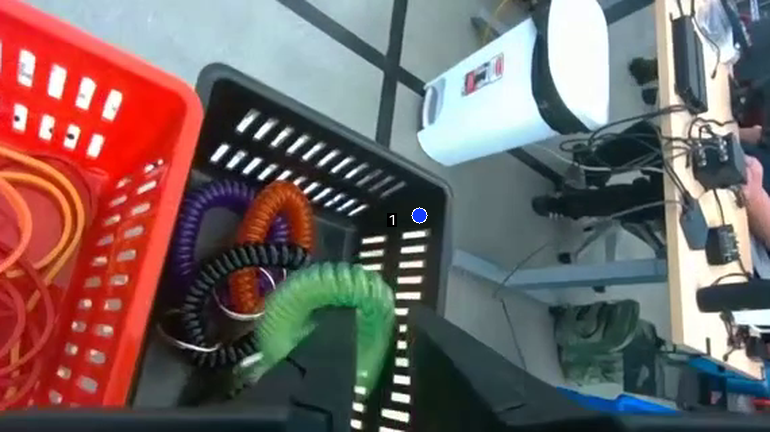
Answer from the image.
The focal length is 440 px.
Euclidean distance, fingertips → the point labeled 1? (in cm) 8.9 centimetres.
